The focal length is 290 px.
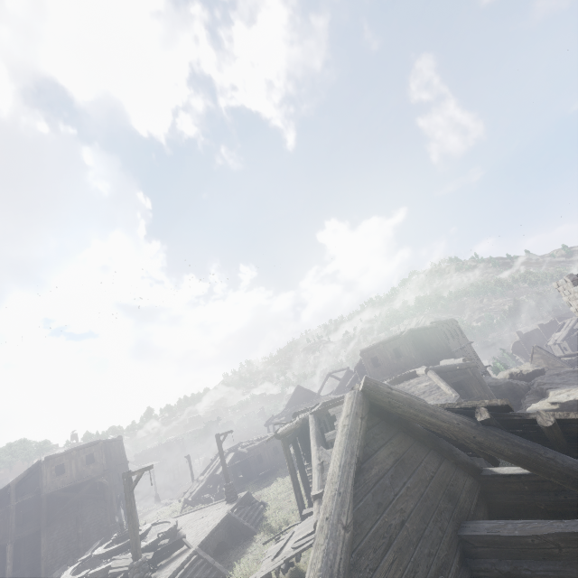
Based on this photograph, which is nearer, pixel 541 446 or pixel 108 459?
pixel 541 446

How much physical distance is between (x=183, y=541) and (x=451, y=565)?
54.6 ft

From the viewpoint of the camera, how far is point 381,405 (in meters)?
5.21

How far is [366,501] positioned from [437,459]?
3.11 meters

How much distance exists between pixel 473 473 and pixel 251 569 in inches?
509

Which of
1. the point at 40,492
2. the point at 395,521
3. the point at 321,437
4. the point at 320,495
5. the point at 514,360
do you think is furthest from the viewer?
the point at 514,360

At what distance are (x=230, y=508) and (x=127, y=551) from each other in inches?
243

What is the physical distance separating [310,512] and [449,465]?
6.94 m

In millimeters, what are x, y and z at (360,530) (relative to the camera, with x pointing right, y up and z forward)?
(992, -3339, 3994)

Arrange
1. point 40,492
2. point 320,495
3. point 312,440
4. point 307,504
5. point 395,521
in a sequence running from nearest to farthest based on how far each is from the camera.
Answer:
point 395,521 → point 320,495 → point 312,440 → point 307,504 → point 40,492

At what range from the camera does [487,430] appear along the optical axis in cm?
482

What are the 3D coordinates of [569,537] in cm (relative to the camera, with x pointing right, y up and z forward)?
(447, -397, 461)

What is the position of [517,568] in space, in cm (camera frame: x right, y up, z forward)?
(391, -478, 494)

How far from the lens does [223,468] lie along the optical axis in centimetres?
2247

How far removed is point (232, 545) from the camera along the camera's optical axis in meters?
18.1

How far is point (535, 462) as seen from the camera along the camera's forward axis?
15.0 ft

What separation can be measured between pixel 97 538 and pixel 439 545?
36.8m

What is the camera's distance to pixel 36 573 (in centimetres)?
2789

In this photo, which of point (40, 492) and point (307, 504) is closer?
point (307, 504)

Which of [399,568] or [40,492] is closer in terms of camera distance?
[399,568]

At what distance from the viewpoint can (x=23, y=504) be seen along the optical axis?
28016 mm

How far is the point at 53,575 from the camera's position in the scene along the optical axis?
1777 cm

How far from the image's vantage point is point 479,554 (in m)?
5.33
